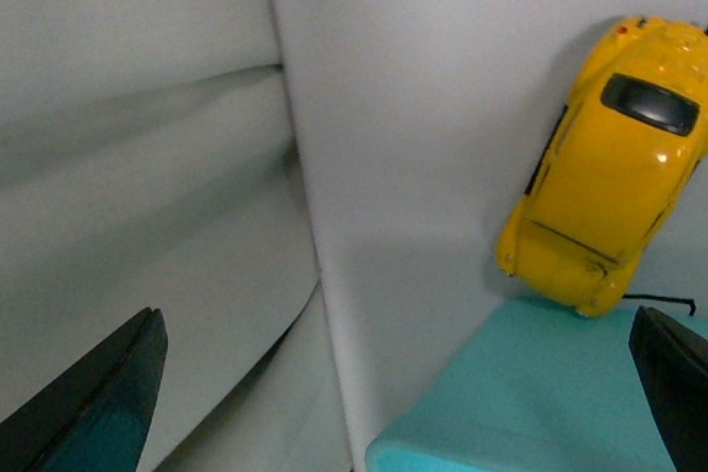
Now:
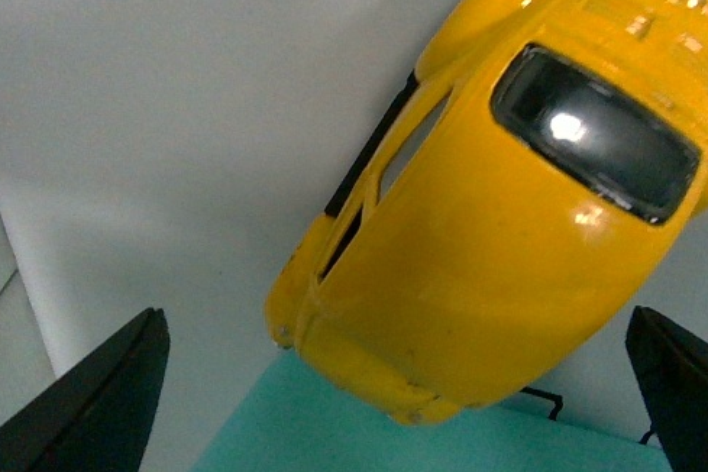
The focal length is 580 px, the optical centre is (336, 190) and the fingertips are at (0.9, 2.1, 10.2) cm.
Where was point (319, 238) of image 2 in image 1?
[525, 201]
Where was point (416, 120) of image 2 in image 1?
[568, 120]
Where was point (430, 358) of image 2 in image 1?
[592, 221]
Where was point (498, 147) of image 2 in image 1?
[607, 115]
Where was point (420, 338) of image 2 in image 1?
[585, 212]
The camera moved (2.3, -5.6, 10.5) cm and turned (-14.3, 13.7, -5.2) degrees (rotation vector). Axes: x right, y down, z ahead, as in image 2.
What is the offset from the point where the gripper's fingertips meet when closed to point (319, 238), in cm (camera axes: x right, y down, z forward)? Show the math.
Match in image 1: (525, 201)
Lens distortion: small
With the camera's turn undone = (525, 201) rotated by (14.3, -13.7, 5.2) degrees = (387, 67)
Parallax in y = 67 - 238 = -171 px
Pixels from centre = 67 - 190 = -123 px
Depth = (focal length * move down - pixels from centre * move ahead) / parallax = (580 * (-5.6) - (-123) * 10.5) / (-171) = (-3248 - (-1291.5)) / (-171) = -1956.5 / (-171) = 11.4 cm
Right of the camera = (x - centre x) * depth / focal length = (319 - 336) * 11.4 / 580 = -0.3 cm
Down from the camera = (y - centre y) * depth / focal length = (238 - 190) * 11.4 / 580 = 0.9 cm
Offset = (right, down, depth) - fingertips = (-0.3, 0.9, 11.4) - (0.9, 2.1, 10.2) = (-1.2, -1.2, 1.2) cm
Would closing now pinch that exact spot? no
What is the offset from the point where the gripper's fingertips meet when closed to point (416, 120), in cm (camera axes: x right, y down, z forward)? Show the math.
Match in image 1: (568, 120)
Lens distortion: small
With the camera's turn undone = (568, 120) rotated by (14.3, -13.7, 5.2) degrees = (438, -10)
Parallax in y = -10 - 120 = -130 px
Pixels from centre = -10 - 190 = -200 px
Depth = (focal length * move down - pixels from centre * move ahead) / parallax = (580 * (-5.6) - (-200) * 10.5) / (-130) = (-3248 - (-2100)) / (-130) = -1148 / (-130) = 8.8 cm
Right of the camera = (x - centre x) * depth / focal length = (416 - 336) * 8.8 / 580 = 1.2 cm
Down from the camera = (y - centre y) * depth / focal length = (120 - 190) * 8.8 / 580 = -1.1 cm
Offset = (right, down, depth) - fingertips = (1.2, -1.1, 8.8) - (0.9, 2.1, 10.2) = (0.3, -3.2, -1.4) cm
Would closing now pinch that exact spot? no
